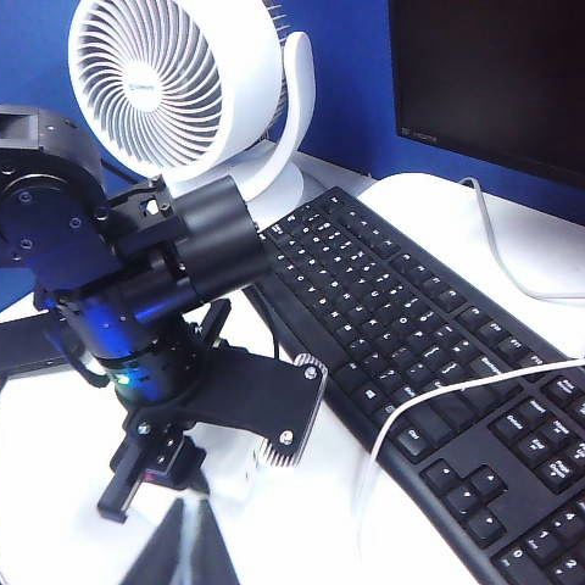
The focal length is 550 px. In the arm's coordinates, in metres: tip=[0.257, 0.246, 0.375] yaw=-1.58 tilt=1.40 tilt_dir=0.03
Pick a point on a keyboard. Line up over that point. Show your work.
Keyboard: at (432, 354)
Spot straight below the gripper: below the image
Offset right in the image ~ 0.099 m
Offset up in the image ~ 0.240 m
Image right, in the arm's axes = (cos(yaw), sin(yaw)) = (cos(-1.58), sin(-1.58)) = (-0.009, -1.000)
Image up, in the arm's axes = (-sin(yaw), cos(yaw)) = (1.000, -0.009)
Move = offset right * image right + offset up * image up = 0.099 * (-0.009, -1.000) + 0.240 * (1.000, -0.009) = (0.239, -0.101) m
Goal = tip + move = (0.257, 0.246) + (0.239, -0.101) = (0.496, 0.145) m
Distance to move = sqrt(0.239**2 + (-0.101)**2) = 0.259 m
Already lined up (within 0.02 m)? 0.259 >= 0.02, so no
